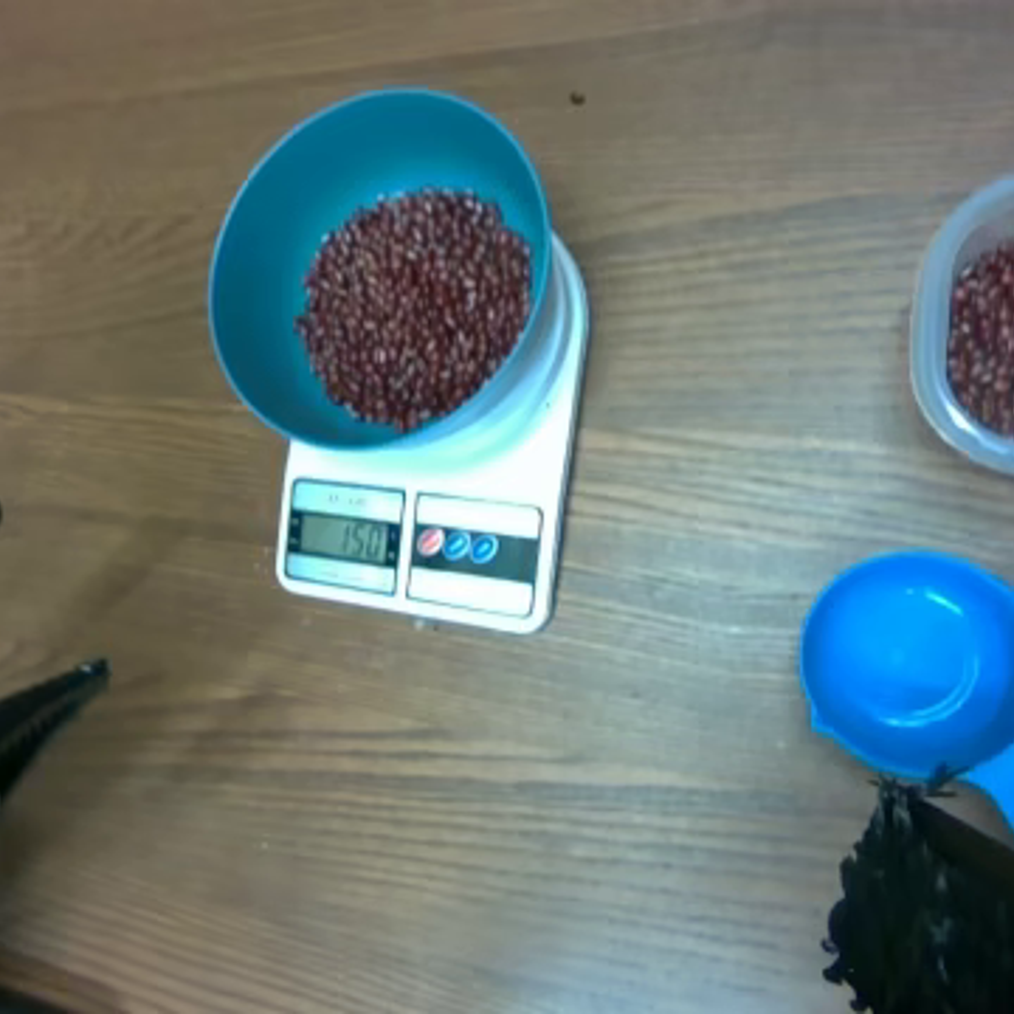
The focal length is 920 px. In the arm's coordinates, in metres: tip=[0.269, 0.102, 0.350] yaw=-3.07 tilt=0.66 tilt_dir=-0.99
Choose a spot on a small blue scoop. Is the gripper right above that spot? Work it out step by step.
Small blue scoop: pixel (925, 649)
Spot straight below the gripper: (695, 679)
Offset right in the image ≈ 0.091 m
Offset up in the image ≈ 0.016 m
Image right, in the arm's axes = (cos(yaw), sin(yaw)) = (cos(-3.07), sin(-3.07)) = (-0.997, -0.072)
Image up, in the arm's axes = (-sin(yaw), cos(yaw)) = (0.072, -0.997)
Move = offset right × image right + offset up × image up = 0.091 × (-0.997, -0.072) + 0.016 × (0.072, -0.997) = (-0.090, -0.023) m
Goal = tip + move = (0.269, 0.102) + (-0.090, -0.023) = (0.179, 0.079) m
Distance to move = √((-0.090)² + (-0.023)²) = 0.093 m
Lined up (within 0.02 m)? 0.093 ≥ 0.02, so no
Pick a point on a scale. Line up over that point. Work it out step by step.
Scale: pixel (418, 525)
Spot straight below the gripper: (695, 679)
Offset right in the image ≈ -0.133 m
Offset up in the image ≈ 0.076 m
Image right, in the arm's axes = (cos(yaw), sin(yaw)) = (cos(-3.07), sin(-3.07)) = (-0.997, -0.072)
Image up, in the arm's axes = (-sin(yaw), cos(yaw)) = (0.072, -0.997)
Move = offset right × image right + offset up × image up = -0.133 × (-0.997, -0.072) + 0.076 × (0.072, -0.997) = (0.138, -0.066) m
Goal = tip + move = (0.269, 0.102) + (0.138, -0.066) = (0.407, 0.036) m
Distance to move = √(0.138² + (-0.066)²) = 0.153 m
Lined up before moving (within 0.02 m)? 0.153 ≥ 0.02, so no
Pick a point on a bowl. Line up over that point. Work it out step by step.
Bowl: pixel (392, 142)
Spot straight below the gripper: (695, 679)
Offset right in the image ≈ -0.126 m
Offset up in the image ≈ 0.255 m
Image right, in the arm's axes = (cos(yaw), sin(yaw)) = (cos(-3.07), sin(-3.07)) = (-0.997, -0.072)
Image up, in the arm's axes = (-sin(yaw), cos(yaw)) = (0.072, -0.997)
Move = offset right × image right + offset up × image up = -0.126 × (-0.997, -0.072) + 0.255 × (0.072, -0.997) = (0.144, -0.245) m
Goal = tip + move = (0.269, 0.102) + (0.144, -0.245) = (0.413, -0.143) m
Distance to move = √(0.144² + (-0.245)²) = 0.284 m
Lined up before moving (within 0.02 m)? 0.284 ≥ 0.02, so no
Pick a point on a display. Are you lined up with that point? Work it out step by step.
Display: pixel (336, 536)
Spot straight below the gripper: (695, 679)
Offset right in the image ≈ -0.180 m
Offset up in the image ≈ 0.071 m
Image right, in the arm's axes = (cos(yaw), sin(yaw)) = (cos(-3.07), sin(-3.07)) = (-0.997, -0.072)
Image up, in the arm's axes = (-sin(yaw), cos(yaw)) = (0.072, -0.997)
Move = offset right × image right + offset up × image up = -0.180 × (-0.997, -0.072) + 0.071 × (0.072, -0.997) = (0.185, -0.058) m
Goal = tip + move = (0.269, 0.102) + (0.185, -0.058) = (0.454, 0.044) m
Distance to move = √(0.185² + (-0.058)²) = 0.194 m
Lined up (within 0.02 m)? 0.194 ≥ 0.02, so no
